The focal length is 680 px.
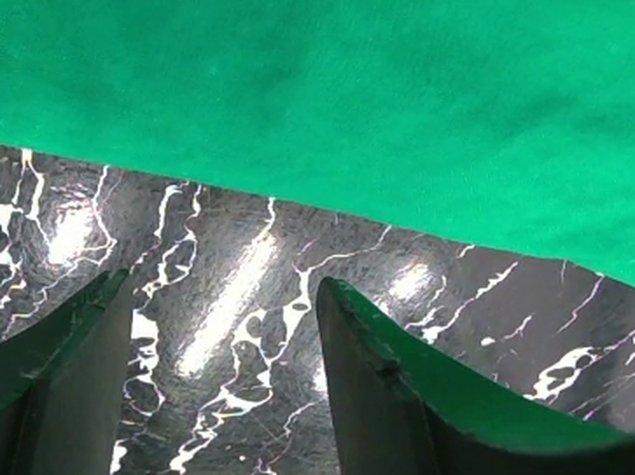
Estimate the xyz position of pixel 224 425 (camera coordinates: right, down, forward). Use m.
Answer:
(-0.044, 0.087, 0.318)

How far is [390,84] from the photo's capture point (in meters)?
0.17

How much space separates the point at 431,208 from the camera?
0.710ft

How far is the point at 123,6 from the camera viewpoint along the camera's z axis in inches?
5.50

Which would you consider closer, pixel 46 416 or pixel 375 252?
pixel 46 416

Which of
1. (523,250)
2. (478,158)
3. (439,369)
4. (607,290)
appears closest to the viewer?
(439,369)

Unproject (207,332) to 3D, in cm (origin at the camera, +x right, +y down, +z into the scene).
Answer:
(-4.3, 3.7, 26.3)

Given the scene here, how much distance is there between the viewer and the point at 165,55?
5.96 inches

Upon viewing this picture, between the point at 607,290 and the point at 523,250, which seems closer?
the point at 523,250

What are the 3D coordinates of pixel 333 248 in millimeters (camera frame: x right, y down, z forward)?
(5, 4, 244)

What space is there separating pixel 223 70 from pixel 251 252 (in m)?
0.09

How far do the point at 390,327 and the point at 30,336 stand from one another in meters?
0.06

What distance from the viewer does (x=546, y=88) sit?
190mm

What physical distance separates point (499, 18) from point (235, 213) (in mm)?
98

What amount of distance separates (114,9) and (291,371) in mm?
192

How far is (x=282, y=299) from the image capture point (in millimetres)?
258

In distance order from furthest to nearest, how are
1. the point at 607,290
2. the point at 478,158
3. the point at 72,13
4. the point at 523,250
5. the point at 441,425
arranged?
the point at 607,290
the point at 523,250
the point at 478,158
the point at 72,13
the point at 441,425

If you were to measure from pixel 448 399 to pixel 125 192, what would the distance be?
14.3 cm

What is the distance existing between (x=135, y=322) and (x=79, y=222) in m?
0.06

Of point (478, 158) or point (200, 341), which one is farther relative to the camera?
point (200, 341)

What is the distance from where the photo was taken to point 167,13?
0.14m

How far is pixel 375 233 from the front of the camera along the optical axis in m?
0.24

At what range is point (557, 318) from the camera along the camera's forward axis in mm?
314
